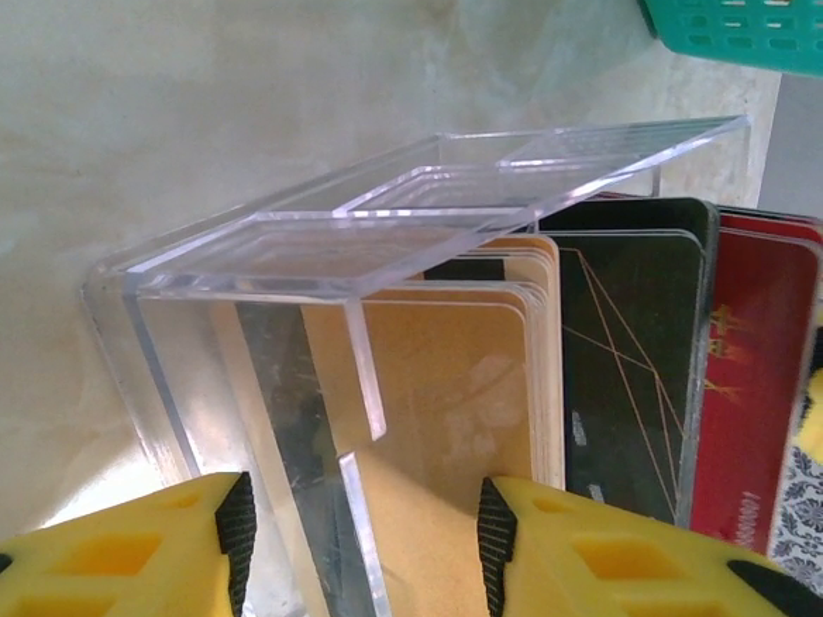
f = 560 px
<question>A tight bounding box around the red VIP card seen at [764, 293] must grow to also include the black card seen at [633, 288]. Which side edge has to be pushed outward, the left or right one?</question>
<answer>Left</answer>
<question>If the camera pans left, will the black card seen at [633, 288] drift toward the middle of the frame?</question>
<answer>No</answer>
